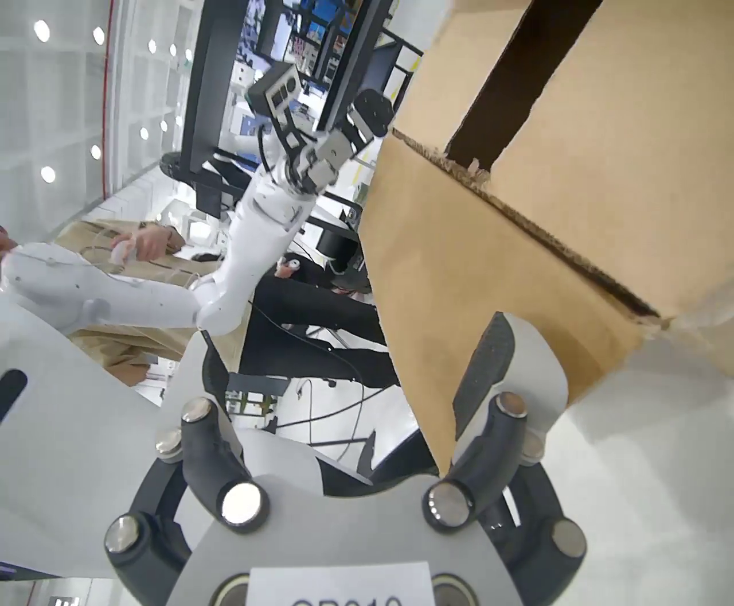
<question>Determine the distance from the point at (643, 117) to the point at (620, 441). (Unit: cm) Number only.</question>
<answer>21.8</answer>
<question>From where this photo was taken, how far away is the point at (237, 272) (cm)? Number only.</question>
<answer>56.4</answer>
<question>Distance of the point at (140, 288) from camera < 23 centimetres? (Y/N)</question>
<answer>N</answer>
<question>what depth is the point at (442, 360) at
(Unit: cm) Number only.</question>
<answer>15.8</answer>
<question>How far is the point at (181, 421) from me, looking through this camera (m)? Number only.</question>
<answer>0.076</answer>
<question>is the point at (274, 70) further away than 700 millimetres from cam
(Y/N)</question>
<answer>N</answer>
